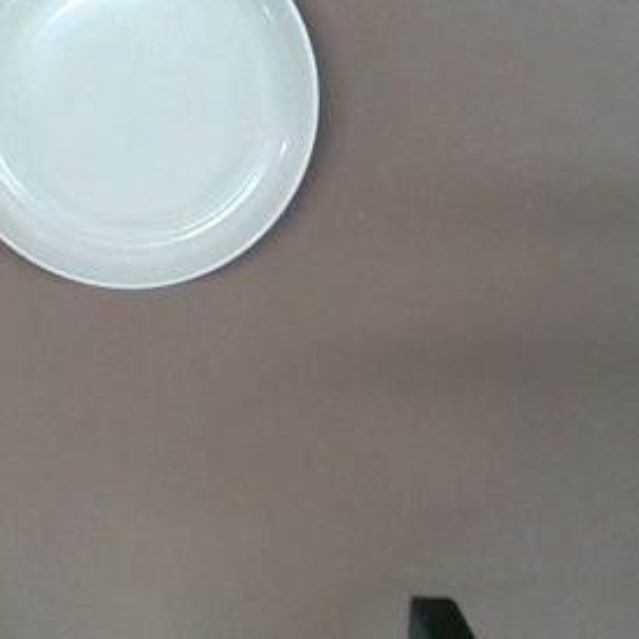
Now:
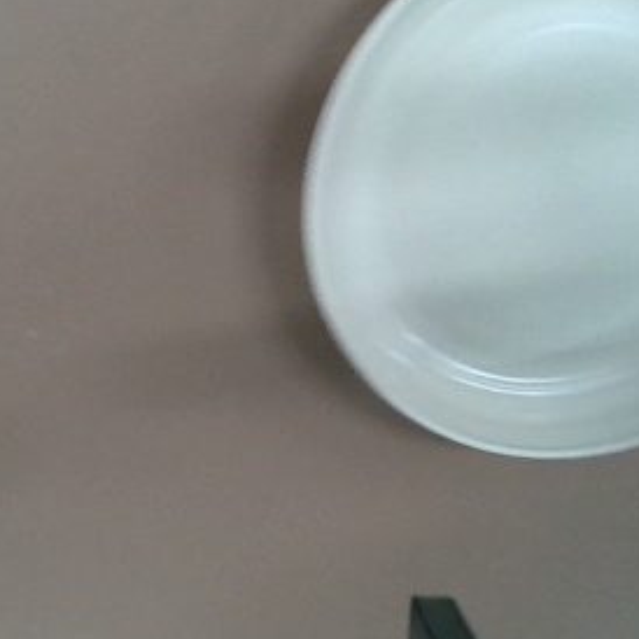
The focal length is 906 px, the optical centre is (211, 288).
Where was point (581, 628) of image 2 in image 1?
[142, 432]
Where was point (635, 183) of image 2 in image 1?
[172, 101]
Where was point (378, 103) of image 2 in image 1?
out of view
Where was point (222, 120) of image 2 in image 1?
out of view
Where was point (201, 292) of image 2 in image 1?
out of view
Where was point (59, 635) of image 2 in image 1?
out of view
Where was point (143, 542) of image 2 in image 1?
out of view
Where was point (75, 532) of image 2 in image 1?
out of view
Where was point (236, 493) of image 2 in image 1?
out of view
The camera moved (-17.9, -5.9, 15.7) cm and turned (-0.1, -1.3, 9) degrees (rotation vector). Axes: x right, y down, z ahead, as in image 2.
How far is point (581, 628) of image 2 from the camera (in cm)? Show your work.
Match in image 1: (142, 432)
Lens distortion: small
With the camera's turn undone = (142, 432) rotated by (0.1, 1.3, -9) degrees = (186, 438)
Shift in x = 186 − 581 = -395 px
Pixels from centre = 186 − 211 = -25 px
Depth = (focal length × move right − pixels from centre × move ahead) ÷ shift = (906 × (-17.9) − (-25) × 15.7) ÷ (-395) = (-16217.4 − (-392.5)) ÷ (-395) = -15824.9 ÷ (-395) = 40.1 cm
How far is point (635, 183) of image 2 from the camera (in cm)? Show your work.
Match in image 1: (172, 101)
Lens distortion: small
With the camera's turn undone = (172, 101) rotated by (0.1, 1.3, -9) degrees = (164, 106)
Shift in x = 164 − 635 = -471 px
Pixels from centre = 164 − 211 = -47 px
Depth = (focal length × move right − pixels from centre × move ahead) ÷ shift = (906 × (-17.9) − (-47) × 15.7) ÷ (-471) = (-16217.4 − (-737.9)) ÷ (-471) = -15479.5 ÷ (-471) = 32.9 cm
